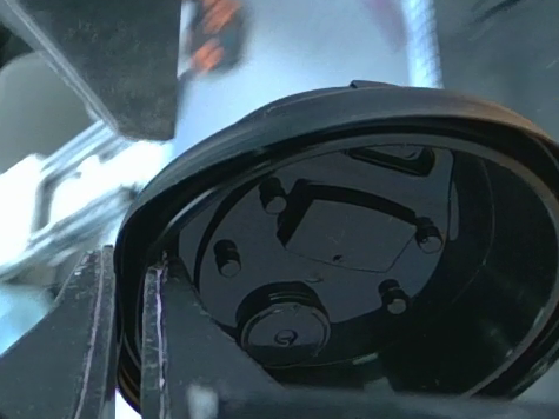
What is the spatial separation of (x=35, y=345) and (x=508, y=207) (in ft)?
0.33

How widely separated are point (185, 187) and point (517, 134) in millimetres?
56

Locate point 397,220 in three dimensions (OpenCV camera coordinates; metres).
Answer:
(0.023, 0.002, 0.162)

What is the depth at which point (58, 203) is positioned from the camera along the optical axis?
1.00 meters

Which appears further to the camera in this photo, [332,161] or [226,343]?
[332,161]

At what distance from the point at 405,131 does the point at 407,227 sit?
0.118 ft

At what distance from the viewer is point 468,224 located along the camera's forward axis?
16.3 centimetres

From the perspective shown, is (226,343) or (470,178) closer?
(226,343)

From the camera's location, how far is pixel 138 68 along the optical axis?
0.18 meters

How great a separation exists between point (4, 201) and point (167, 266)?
98.6 cm

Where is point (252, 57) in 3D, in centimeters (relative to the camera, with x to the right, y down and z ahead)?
(-2.9, -15.1, 75.7)

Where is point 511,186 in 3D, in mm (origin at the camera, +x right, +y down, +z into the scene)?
(42, -4, 152)

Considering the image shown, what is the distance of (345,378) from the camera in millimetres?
178

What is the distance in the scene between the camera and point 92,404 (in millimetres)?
75

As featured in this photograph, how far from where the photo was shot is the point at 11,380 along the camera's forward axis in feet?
0.26

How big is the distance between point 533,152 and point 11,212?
39.40 inches

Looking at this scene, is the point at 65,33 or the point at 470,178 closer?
the point at 470,178

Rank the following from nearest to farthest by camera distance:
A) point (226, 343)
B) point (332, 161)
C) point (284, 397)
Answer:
point (284, 397) → point (226, 343) → point (332, 161)

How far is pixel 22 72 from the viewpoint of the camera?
145.4cm

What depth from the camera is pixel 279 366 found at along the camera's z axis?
17.4cm

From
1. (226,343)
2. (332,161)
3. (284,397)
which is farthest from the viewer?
(332,161)

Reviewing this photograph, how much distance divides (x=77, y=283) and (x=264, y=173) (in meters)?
0.04

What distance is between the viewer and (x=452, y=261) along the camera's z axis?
170 millimetres
